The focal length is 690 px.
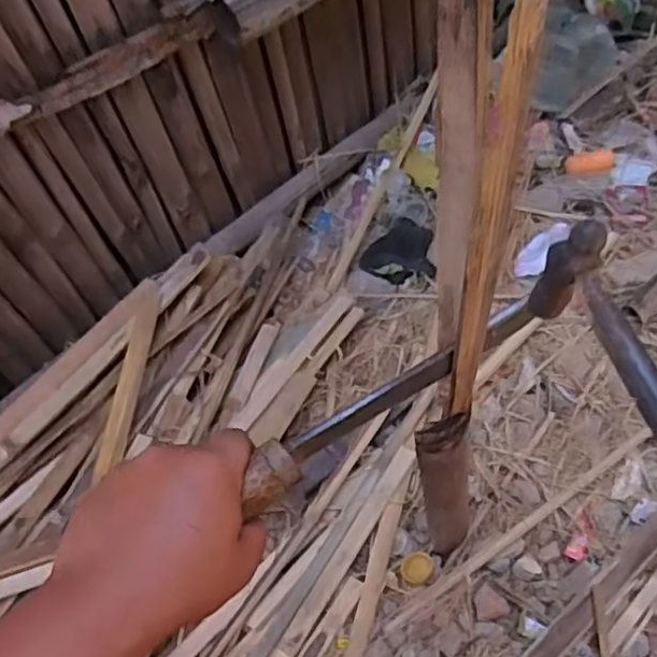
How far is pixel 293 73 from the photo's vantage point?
1.138m

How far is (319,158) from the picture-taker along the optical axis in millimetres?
1217

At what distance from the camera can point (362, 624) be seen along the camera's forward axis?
753 mm

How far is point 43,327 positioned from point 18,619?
0.734 meters

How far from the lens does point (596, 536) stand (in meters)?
0.775

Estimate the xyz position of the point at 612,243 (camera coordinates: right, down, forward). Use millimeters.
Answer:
(445, -127, 1059)

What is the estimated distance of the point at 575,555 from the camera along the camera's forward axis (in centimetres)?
77.6

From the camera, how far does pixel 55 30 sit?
87.0 cm

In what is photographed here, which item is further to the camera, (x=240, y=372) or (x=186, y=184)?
(x=186, y=184)

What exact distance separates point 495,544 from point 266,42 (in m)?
0.769

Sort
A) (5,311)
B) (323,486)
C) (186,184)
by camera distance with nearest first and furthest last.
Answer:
(323,486)
(5,311)
(186,184)

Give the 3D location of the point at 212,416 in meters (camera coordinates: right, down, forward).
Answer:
(-0.146, 0.121, 0.908)

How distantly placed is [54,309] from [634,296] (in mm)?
789

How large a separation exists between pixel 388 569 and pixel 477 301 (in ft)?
1.701

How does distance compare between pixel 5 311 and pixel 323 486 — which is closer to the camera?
pixel 323 486

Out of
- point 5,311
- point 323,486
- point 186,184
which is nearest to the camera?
point 323,486

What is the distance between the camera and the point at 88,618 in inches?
11.69

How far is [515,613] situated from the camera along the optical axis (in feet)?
2.423

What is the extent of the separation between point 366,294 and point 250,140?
291mm

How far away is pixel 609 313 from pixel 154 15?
0.754 m

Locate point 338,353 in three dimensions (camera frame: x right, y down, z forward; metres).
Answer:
(0.018, 0.040, 0.949)

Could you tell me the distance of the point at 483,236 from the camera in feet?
1.084
